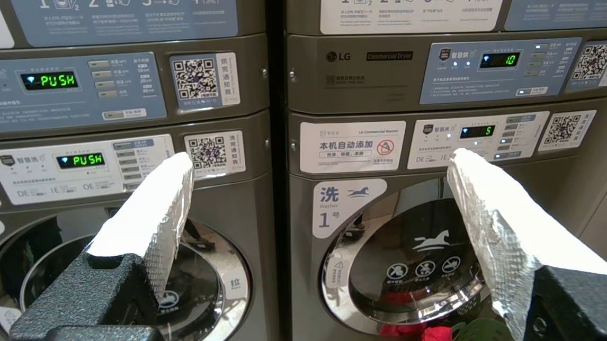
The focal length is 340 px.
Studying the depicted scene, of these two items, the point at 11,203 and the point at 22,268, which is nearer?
the point at 11,203

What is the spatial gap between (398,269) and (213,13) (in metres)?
0.70

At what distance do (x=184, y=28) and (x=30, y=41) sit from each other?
20.2 cm

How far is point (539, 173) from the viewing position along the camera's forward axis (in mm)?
774

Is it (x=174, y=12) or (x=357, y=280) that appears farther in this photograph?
(x=357, y=280)

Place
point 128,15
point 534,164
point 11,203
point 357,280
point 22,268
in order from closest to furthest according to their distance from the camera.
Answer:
point 128,15, point 11,203, point 22,268, point 534,164, point 357,280

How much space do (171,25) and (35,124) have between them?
0.26 meters

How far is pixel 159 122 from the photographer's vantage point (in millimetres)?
556

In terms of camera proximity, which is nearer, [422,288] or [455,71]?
[455,71]

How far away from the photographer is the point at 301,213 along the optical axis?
2.384 ft

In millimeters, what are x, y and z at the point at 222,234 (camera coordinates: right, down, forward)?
(-173, 134, 720)

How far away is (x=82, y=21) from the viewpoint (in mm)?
456

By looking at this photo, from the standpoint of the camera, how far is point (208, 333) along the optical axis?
2.847ft

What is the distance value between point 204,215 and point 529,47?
0.66 meters

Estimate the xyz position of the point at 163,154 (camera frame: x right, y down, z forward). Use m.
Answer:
(-0.240, -0.028, 0.583)

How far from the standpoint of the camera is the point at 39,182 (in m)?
0.56

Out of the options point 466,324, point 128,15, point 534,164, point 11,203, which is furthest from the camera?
point 466,324

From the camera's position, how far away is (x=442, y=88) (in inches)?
23.59

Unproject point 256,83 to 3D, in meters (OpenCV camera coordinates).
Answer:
(-0.081, -0.146, 0.580)

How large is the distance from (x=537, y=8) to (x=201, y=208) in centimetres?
67.2

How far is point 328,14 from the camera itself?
51.4 cm

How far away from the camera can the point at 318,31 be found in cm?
52.7

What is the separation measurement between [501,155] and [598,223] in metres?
0.41
